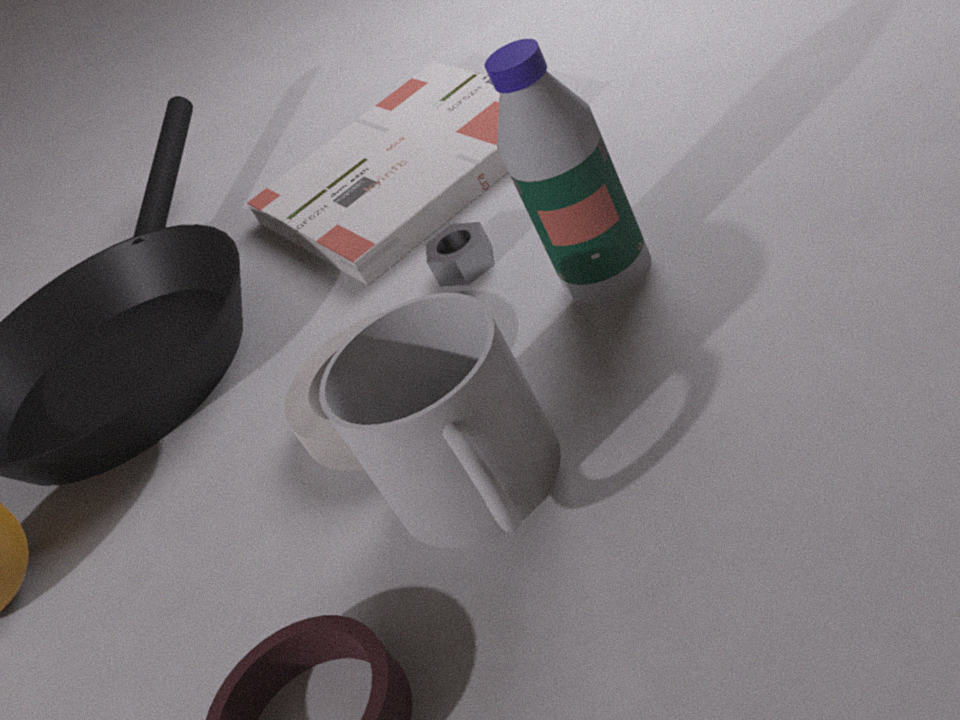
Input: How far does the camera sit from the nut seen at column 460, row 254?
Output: around 71.9 cm
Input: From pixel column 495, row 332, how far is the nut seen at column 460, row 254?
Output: around 19.5 cm
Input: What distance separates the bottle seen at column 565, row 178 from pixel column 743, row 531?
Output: around 21.2 cm
